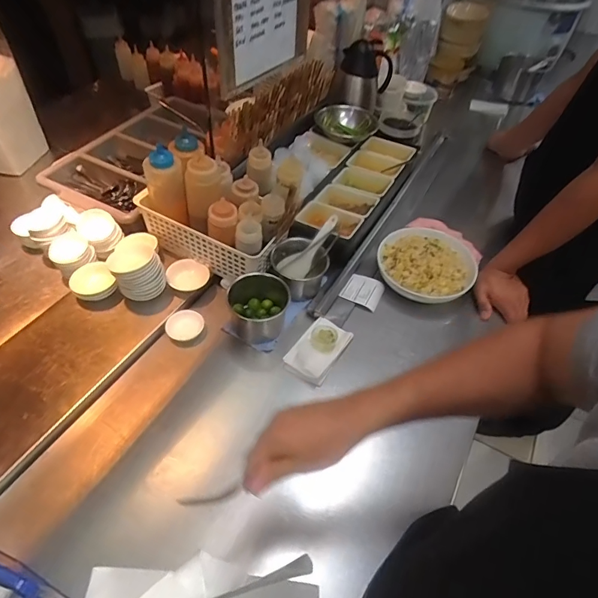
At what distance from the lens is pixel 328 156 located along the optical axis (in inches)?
44.19

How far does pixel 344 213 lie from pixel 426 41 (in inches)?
32.50

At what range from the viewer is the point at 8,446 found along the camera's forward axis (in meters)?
0.642

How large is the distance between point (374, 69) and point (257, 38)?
1.437 feet

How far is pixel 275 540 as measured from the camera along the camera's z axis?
2.203ft

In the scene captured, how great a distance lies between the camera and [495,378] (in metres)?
0.431

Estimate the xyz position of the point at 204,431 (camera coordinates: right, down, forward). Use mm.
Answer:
(-159, 221, 704)

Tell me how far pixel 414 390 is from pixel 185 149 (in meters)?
0.656

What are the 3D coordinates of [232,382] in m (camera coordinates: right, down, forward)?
(-0.124, 0.155, 0.783)

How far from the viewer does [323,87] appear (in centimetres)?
113.3

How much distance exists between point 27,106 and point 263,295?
2.725 feet

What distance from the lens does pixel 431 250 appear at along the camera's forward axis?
91.0cm

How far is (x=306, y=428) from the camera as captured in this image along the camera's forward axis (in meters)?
0.425

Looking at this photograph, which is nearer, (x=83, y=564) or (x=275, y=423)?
(x=275, y=423)

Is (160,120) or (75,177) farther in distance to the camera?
(160,120)

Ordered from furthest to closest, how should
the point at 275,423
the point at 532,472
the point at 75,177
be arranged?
the point at 75,177 > the point at 275,423 > the point at 532,472

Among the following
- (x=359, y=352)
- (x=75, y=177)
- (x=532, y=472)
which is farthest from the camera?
(x=75, y=177)

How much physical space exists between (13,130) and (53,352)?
2.184 ft

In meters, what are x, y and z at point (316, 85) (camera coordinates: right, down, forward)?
(0.045, -0.562, 1.111)

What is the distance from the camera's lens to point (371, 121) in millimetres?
1122

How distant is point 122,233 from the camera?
913 millimetres

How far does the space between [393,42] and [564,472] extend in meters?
1.348

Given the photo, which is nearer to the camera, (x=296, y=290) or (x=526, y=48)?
(x=296, y=290)
